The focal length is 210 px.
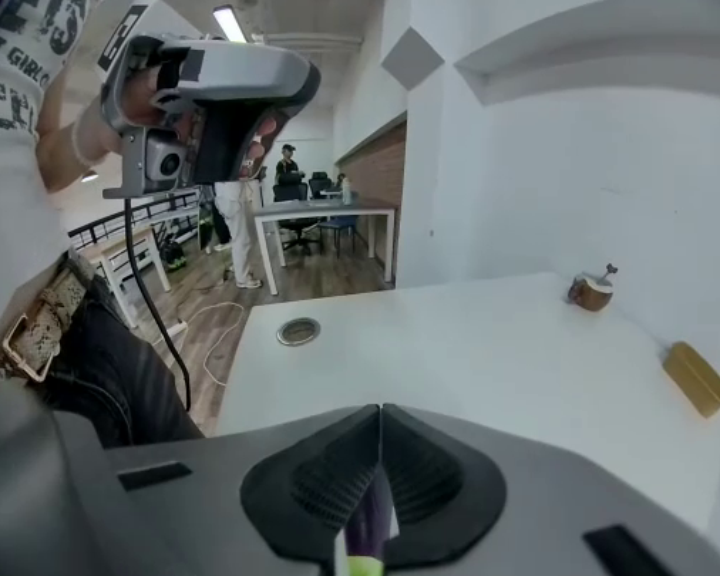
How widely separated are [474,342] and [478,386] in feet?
0.291

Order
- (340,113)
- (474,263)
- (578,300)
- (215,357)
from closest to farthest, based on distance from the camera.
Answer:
(578,300), (474,263), (215,357), (340,113)

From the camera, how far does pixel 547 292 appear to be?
43.7cm

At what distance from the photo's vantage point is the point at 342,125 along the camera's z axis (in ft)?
12.376

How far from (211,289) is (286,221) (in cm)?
146.9

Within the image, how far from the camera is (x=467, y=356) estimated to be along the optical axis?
28.3cm

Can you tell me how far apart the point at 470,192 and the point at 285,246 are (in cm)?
311.2

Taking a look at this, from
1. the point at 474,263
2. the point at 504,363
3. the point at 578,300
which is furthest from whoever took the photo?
the point at 474,263

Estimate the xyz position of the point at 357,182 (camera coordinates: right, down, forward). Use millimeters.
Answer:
(-60, -1889, 3666)

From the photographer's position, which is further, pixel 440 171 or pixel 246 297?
pixel 246 297

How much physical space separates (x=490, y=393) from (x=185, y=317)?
252.7 cm

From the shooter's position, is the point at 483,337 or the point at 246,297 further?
the point at 246,297

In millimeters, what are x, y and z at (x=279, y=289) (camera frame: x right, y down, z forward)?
(-889, 11, 2325)

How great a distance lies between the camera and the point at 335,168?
19.080 ft

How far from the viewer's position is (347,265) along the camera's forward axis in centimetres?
290.7

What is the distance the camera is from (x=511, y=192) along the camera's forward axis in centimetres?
68.2

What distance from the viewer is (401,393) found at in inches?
9.40

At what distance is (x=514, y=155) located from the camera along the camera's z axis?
63.2 centimetres

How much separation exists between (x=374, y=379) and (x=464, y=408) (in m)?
0.116

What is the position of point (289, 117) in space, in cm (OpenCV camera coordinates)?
(-5.6, -13.1, 13.9)

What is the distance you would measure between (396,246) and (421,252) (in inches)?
46.21

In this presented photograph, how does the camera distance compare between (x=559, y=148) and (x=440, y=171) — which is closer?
(x=559, y=148)

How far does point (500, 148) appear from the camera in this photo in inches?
27.28
